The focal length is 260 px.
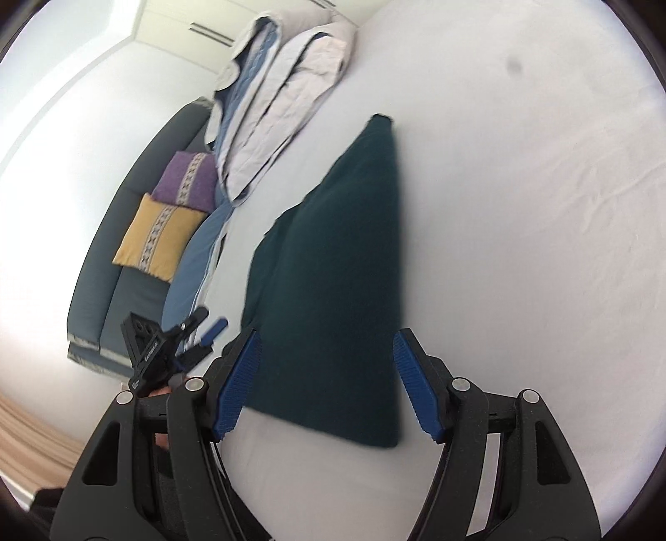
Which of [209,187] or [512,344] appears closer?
[512,344]

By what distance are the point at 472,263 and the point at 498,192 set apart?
0.06 m

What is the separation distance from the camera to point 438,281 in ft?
0.54

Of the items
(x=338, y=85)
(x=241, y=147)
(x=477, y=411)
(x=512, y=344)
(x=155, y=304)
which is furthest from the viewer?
(x=155, y=304)

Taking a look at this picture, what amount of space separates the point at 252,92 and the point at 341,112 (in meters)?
0.42

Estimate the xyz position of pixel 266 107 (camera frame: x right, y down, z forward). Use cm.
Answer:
(-19.4, -52.5, 66.7)

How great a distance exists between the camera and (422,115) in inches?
9.17

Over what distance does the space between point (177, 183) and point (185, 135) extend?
668 millimetres

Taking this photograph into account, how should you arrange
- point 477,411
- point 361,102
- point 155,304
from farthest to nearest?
point 155,304, point 361,102, point 477,411

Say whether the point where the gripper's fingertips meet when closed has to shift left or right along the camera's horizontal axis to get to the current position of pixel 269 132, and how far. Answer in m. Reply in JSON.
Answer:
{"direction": "left", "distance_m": 0.186}

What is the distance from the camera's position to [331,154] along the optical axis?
0.39m

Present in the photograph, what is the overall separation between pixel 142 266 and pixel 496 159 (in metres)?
1.68

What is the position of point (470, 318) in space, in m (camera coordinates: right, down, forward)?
(0.084, 0.025, 0.136)

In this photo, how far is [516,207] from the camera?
0.420 feet

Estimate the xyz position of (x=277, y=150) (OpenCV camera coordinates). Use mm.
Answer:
(-164, -401, 751)

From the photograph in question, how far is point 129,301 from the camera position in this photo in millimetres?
1307

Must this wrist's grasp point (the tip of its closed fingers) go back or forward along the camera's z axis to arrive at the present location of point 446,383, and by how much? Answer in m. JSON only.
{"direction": "back", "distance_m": 0.051}

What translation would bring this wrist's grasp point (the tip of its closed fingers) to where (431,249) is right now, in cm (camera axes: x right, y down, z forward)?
(7.4, -5.6, 4.9)

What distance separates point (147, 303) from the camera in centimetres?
137.7

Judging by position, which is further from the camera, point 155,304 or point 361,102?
point 155,304

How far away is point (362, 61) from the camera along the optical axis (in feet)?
1.61

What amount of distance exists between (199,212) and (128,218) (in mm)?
566

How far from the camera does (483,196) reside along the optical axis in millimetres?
151

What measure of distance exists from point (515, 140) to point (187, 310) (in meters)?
1.20

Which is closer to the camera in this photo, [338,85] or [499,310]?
[499,310]

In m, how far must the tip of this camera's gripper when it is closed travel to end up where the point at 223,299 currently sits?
0.57

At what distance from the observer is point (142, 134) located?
1911 millimetres
